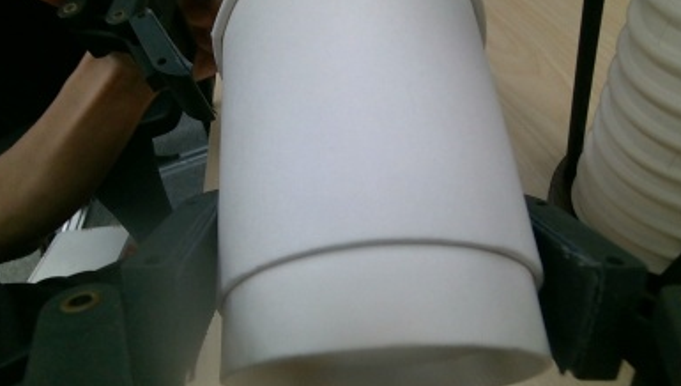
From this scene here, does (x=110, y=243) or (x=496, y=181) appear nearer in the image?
(x=496, y=181)

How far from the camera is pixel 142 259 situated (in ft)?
0.197

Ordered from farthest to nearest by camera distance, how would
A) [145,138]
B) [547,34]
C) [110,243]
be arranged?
[110,243] → [145,138] → [547,34]

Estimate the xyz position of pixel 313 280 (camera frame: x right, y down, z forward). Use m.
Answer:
(-0.004, 0.012, 0.052)

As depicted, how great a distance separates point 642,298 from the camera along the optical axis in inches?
2.54

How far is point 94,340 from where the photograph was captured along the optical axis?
4.8 centimetres

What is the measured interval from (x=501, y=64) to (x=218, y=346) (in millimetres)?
271

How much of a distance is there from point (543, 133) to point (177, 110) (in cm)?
31.3

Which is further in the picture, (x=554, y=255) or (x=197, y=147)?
(x=197, y=147)

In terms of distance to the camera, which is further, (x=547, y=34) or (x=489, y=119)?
(x=547, y=34)

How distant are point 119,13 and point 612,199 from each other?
0.197 m

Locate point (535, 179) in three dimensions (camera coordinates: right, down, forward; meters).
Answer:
(0.109, -0.007, 0.219)

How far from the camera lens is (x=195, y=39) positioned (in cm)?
19.0

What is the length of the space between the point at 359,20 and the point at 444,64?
0.058 ft

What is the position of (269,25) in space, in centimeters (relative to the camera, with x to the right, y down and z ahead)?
(-1.4, -3.3, 7.4)

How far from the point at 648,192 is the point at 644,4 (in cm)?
6.2

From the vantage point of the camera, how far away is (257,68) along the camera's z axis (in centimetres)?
7.3

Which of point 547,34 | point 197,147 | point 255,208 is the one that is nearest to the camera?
point 255,208

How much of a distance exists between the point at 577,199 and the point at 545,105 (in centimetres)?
9.4

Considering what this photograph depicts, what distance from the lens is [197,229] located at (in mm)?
70

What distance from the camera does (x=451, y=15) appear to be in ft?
0.265

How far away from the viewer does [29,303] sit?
281 mm

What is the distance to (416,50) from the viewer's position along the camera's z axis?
0.070m
